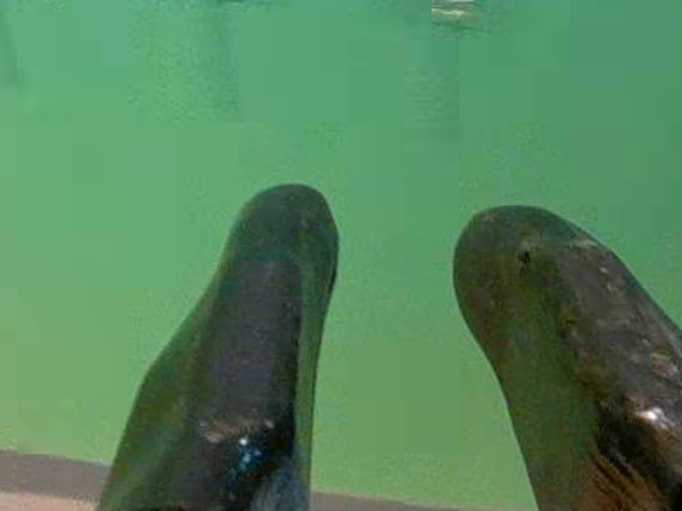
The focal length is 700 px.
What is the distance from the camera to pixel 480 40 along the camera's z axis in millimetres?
256

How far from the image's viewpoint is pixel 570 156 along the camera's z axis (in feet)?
0.92

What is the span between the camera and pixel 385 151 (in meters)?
0.28

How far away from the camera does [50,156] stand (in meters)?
0.29

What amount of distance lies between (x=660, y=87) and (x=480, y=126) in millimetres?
69

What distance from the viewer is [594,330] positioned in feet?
0.22

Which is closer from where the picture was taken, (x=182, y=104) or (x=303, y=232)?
(x=303, y=232)

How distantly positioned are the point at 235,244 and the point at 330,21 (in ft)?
0.64

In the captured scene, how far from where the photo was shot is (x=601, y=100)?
26.7 cm

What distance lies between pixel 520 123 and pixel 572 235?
0.21 meters

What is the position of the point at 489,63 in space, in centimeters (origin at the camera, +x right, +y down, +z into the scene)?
(5.6, -7.3, 26.1)

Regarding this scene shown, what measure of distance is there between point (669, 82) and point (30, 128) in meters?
0.26

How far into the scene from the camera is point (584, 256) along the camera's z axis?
74mm

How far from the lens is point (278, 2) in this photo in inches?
9.96

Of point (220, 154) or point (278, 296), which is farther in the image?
point (220, 154)

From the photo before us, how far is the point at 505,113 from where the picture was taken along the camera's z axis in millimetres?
272

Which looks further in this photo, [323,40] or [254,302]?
[323,40]

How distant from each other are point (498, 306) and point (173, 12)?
0.21 metres

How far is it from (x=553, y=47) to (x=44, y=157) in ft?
0.70

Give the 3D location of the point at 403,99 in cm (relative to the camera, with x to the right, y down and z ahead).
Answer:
(2.4, -6.1, 27.1)

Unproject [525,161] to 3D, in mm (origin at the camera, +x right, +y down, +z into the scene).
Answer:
(75, -38, 283)
